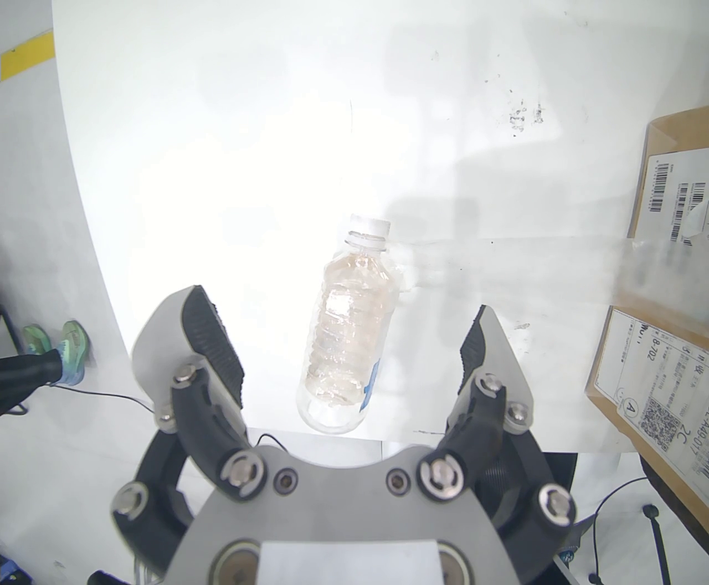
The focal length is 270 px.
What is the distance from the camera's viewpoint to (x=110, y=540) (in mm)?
1756

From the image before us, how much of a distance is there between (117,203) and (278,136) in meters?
0.183

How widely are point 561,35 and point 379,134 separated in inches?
5.60

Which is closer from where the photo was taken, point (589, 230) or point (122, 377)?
point (589, 230)

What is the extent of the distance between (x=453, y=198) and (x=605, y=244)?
0.130 m

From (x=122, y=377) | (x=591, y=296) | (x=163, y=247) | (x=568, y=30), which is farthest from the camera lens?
(x=122, y=377)

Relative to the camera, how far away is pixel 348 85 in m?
0.194

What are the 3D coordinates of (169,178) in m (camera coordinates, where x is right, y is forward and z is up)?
(-0.162, 0.237, 0.109)

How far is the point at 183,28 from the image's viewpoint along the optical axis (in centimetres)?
19.4

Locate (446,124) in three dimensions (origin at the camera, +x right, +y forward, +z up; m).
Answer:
(0.076, 0.193, 0.128)

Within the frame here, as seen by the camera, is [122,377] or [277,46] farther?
[122,377]

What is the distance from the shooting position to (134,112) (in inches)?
8.72

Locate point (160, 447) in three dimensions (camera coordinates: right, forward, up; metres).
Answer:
(-0.055, 0.075, -0.045)

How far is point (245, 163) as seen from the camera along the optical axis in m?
0.224

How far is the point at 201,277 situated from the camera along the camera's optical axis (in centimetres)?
26.6

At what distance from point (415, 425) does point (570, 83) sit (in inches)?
12.84

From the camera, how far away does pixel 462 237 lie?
217mm

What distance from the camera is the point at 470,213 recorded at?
0.211 meters

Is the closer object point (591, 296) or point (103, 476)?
point (591, 296)

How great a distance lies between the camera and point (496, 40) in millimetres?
170

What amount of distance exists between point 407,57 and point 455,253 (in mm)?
150

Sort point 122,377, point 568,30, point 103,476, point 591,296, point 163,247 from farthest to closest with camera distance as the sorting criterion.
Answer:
point 103,476 > point 122,377 > point 163,247 > point 591,296 > point 568,30

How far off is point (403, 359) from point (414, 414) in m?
0.069
